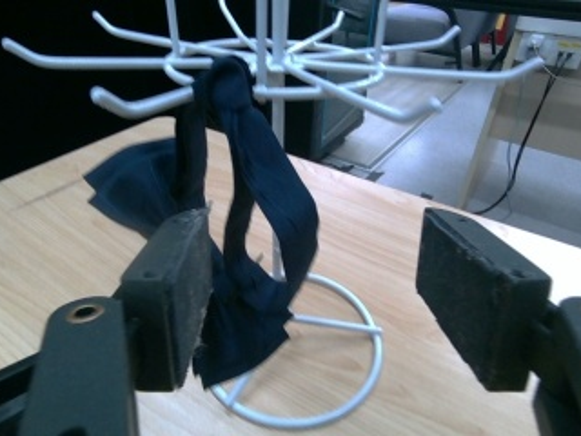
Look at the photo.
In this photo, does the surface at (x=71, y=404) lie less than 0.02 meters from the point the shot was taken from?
No.
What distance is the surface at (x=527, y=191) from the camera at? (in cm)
I'd estimate 171.1 centimeters.
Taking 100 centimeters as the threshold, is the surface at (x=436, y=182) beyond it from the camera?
Yes.
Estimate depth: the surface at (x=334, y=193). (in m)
Estimated at 0.467 meters.
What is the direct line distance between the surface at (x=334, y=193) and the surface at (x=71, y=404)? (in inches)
It comes to 16.9 inches.
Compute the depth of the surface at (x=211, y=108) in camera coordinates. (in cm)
12.6 centimeters.
